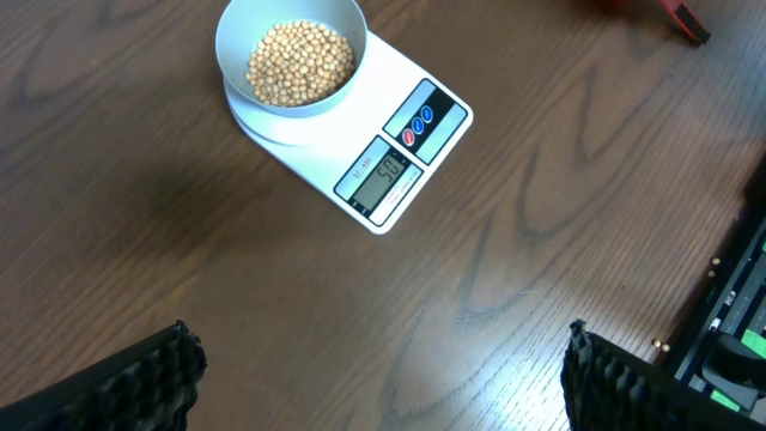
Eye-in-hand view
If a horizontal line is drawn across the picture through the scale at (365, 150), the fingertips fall below it.
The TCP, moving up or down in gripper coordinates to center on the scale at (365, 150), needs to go 31 millimetres down.
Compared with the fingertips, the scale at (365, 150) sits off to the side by 19 millimetres left.
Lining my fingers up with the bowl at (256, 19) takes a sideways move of 112 millimetres left.
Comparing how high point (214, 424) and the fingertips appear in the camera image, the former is lower.
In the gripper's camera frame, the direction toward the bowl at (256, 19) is up.
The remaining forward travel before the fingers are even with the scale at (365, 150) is 275 millimetres.
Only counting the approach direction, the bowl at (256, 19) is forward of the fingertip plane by 305 millimetres.
